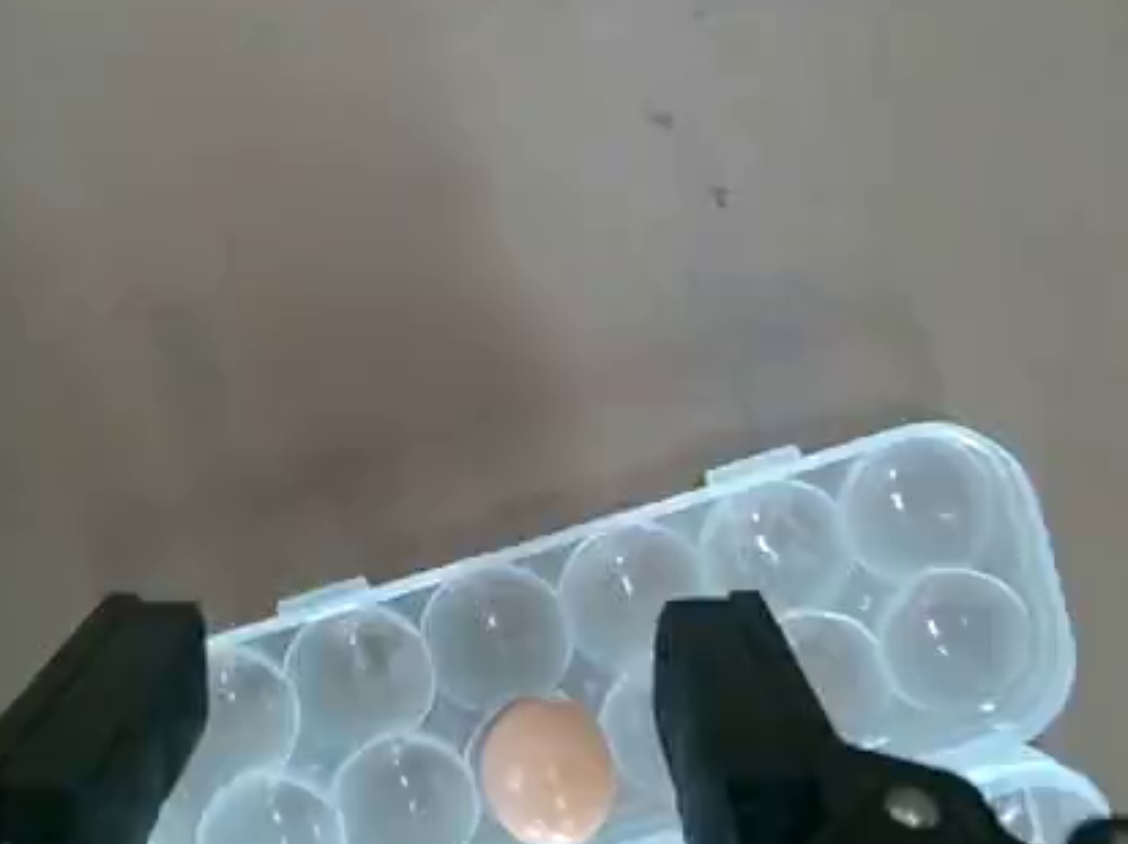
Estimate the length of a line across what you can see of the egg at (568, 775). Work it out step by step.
Real size ≈ 4.3 cm
Opposite edges: (482, 775), (615, 775)
Apparent size = 615 - 482 = 133 px
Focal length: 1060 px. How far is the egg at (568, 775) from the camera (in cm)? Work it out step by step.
Distance = focal length * real size / apparent size = 1060 * 4.3 / 133 = 34.3 cm
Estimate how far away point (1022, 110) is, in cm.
35.4
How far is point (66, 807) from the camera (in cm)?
9.3
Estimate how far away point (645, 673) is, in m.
0.351
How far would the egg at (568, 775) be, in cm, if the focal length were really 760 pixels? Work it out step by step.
Distance = focal length * real size / apparent size = 760 * 4.3 / 133 = 24.6 cm
